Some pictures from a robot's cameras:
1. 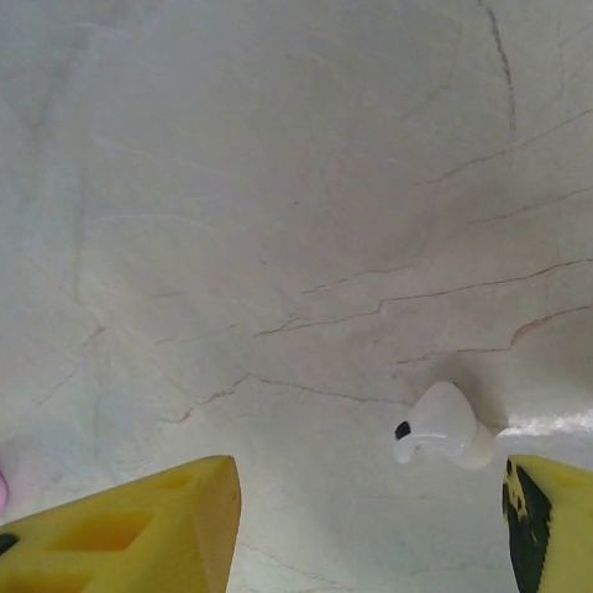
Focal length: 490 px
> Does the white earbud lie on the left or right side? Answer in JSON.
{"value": "right"}
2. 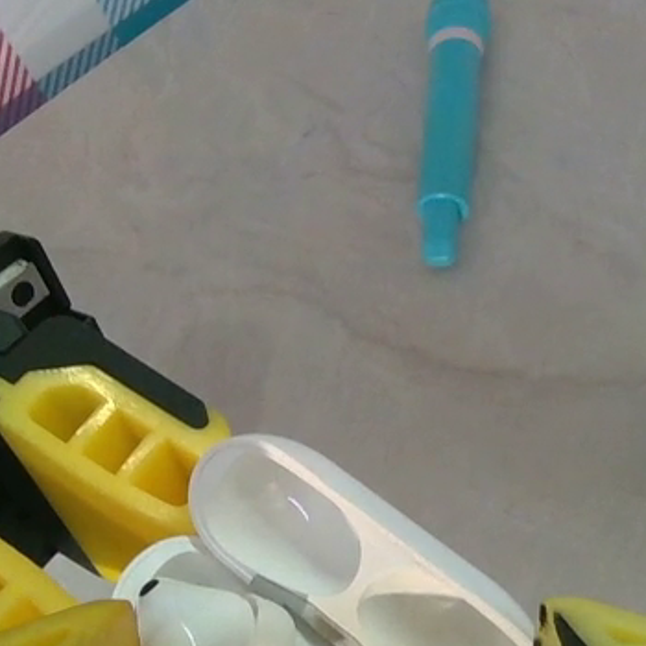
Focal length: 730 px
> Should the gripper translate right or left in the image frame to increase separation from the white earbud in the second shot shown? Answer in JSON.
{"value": "right"}
